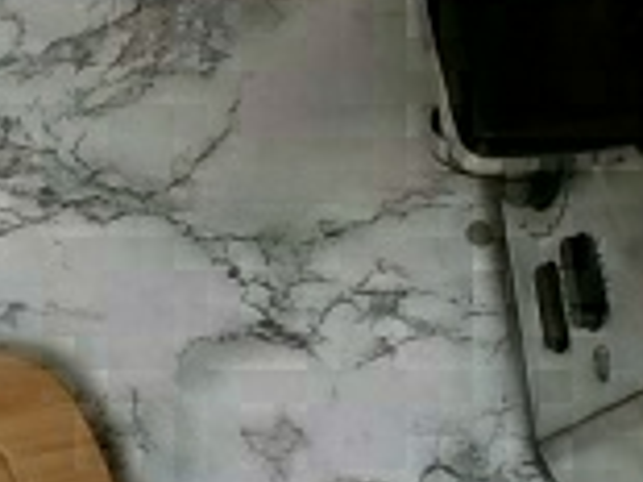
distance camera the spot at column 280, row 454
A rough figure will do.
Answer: 0.26 metres
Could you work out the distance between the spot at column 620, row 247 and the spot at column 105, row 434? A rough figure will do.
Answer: 0.11 metres
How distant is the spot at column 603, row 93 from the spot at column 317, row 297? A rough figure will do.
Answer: 0.10 metres
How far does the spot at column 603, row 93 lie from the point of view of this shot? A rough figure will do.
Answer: 0.19 metres
